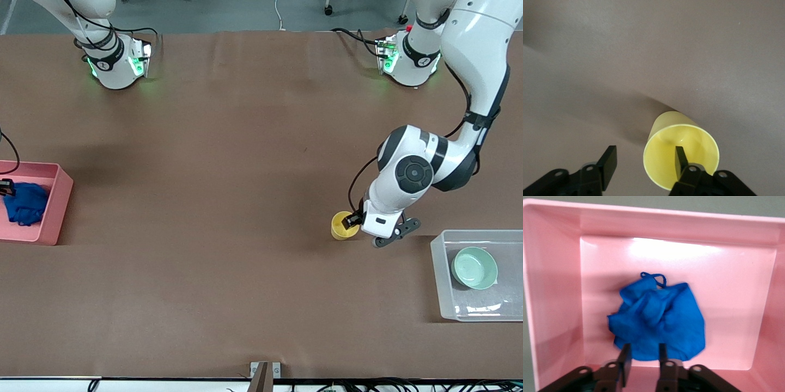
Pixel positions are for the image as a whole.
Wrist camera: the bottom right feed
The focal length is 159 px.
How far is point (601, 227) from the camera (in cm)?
19.2
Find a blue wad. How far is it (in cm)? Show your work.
Position in the image: (660, 318)
Edges: (607, 316), (702, 317)
Span in pixels = √((702 - 607)² + (317 - 316)²) = 95 px
Actual span ≈ 14.7 cm
Depth = focal length × actual span / span in pixels = 159 × 14.7 / 95 = 24.6 cm
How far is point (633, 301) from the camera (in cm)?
24.0
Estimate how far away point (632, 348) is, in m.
0.248
